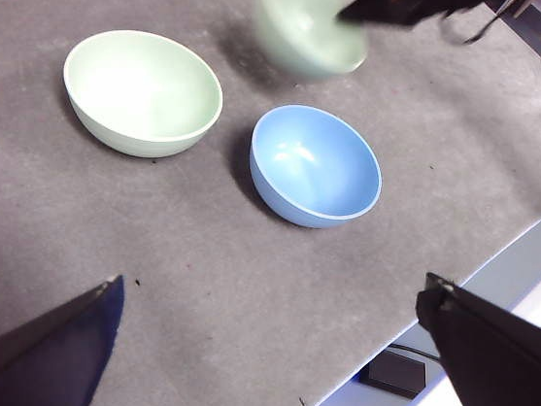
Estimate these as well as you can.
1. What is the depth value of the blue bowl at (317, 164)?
0.486 m
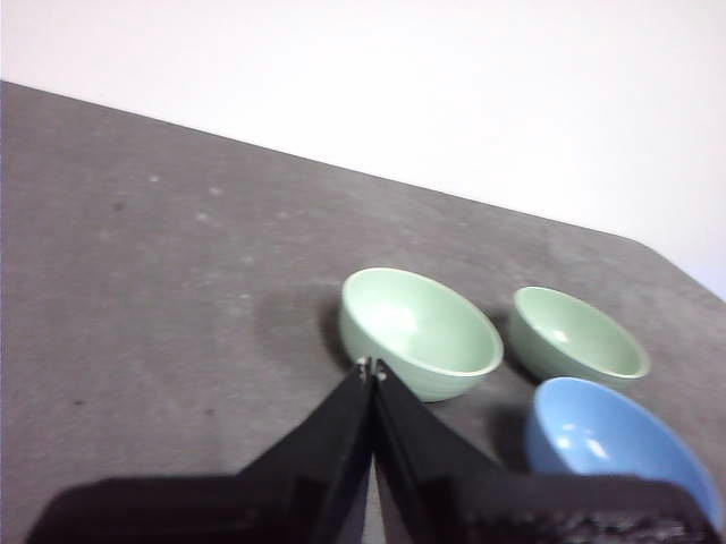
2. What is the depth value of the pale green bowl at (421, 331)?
0.470 m
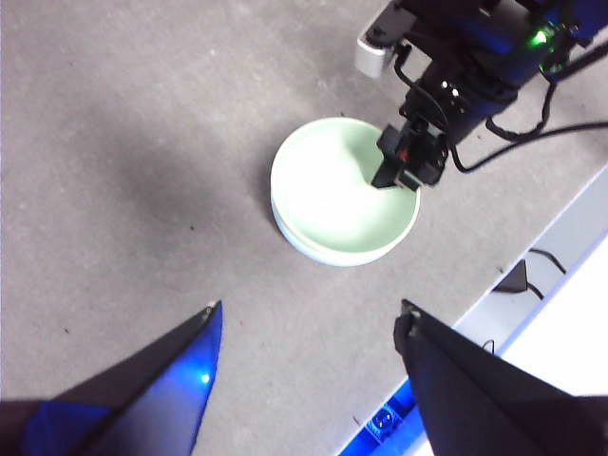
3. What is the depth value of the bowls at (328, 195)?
0.442 m
